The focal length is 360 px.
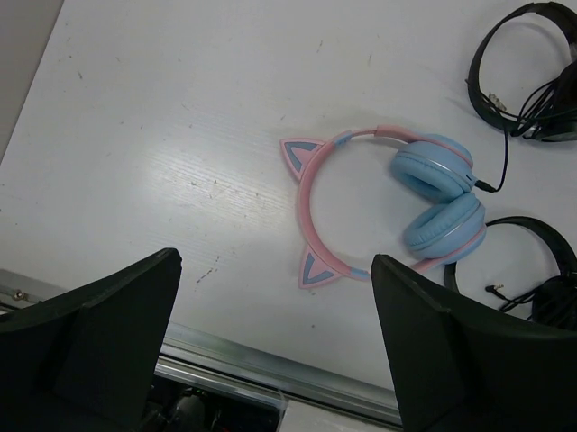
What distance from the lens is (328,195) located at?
0.43m

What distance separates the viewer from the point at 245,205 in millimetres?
418

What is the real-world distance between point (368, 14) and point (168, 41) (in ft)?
0.81

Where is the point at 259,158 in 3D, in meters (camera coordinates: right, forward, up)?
(-0.035, 0.422, 0.072)

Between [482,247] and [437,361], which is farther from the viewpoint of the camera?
[482,247]

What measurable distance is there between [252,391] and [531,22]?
0.58 m

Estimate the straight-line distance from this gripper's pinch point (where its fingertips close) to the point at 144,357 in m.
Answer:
0.06

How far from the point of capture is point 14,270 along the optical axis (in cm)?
39.5

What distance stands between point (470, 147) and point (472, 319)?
427mm

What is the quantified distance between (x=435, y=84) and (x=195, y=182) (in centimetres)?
32.2

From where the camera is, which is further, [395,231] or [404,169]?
[395,231]

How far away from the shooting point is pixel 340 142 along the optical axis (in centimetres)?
39.5

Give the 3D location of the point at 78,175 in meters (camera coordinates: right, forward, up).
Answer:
(-0.241, 0.404, 0.051)

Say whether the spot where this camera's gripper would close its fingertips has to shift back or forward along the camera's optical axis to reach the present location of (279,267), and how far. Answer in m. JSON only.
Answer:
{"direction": "forward", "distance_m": 0.269}

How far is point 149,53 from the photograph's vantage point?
0.42 m

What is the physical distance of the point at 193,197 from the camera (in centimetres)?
41.4

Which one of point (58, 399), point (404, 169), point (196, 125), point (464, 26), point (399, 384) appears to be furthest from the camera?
point (464, 26)

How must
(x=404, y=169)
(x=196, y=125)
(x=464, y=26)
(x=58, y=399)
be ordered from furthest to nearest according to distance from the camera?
1. (x=464, y=26)
2. (x=196, y=125)
3. (x=404, y=169)
4. (x=58, y=399)

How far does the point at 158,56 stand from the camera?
41.7 centimetres

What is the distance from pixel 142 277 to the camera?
11.3 centimetres

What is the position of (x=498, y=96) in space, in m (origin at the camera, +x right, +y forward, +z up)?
(0.268, 0.449, 0.157)

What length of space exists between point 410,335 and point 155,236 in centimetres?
36.1

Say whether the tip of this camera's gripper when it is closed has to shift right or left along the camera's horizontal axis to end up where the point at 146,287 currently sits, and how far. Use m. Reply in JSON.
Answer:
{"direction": "left", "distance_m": 0.040}

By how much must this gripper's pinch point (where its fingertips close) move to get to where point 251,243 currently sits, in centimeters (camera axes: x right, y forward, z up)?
(-3.8, 26.8, -1.2)

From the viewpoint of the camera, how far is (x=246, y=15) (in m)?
0.43

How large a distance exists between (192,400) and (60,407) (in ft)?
1.13

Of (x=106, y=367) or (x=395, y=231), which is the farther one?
(x=395, y=231)
